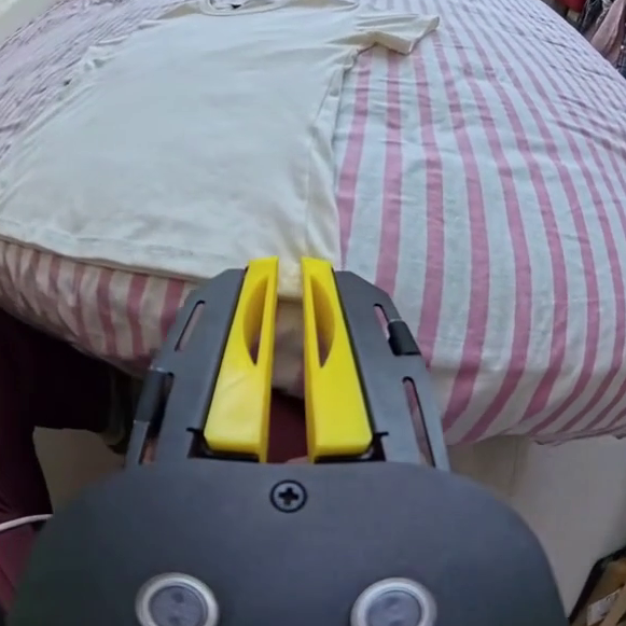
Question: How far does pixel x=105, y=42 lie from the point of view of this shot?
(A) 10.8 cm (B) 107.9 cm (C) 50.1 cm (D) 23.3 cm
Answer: (C)

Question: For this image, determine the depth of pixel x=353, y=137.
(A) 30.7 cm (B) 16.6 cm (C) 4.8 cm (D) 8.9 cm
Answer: (A)

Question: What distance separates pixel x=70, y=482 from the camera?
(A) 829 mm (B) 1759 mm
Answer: (A)

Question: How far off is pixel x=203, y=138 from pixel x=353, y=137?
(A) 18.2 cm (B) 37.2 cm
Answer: (A)

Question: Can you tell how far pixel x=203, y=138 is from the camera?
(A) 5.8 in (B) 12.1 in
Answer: (B)

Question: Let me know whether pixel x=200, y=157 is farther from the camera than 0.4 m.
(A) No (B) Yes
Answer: (A)

